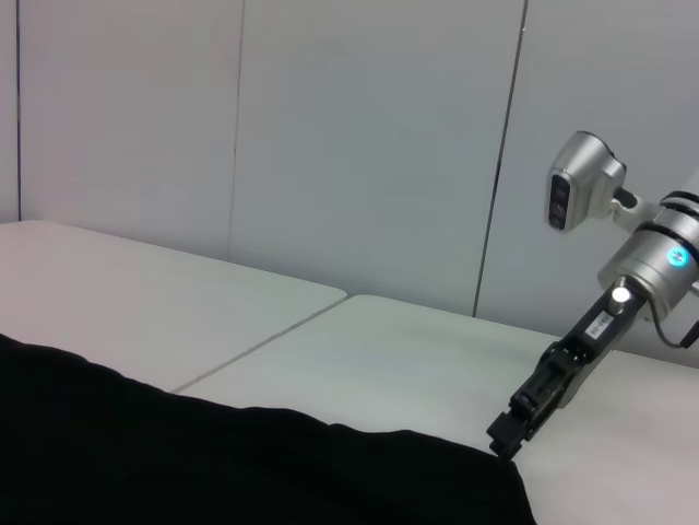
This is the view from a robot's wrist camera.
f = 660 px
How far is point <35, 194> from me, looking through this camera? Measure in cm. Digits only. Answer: 112.8
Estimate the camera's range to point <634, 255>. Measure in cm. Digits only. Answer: 52.5
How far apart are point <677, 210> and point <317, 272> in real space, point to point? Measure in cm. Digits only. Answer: 53.7
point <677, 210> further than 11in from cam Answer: yes
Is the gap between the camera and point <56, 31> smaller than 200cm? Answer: yes
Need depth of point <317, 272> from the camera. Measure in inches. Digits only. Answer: 38.4
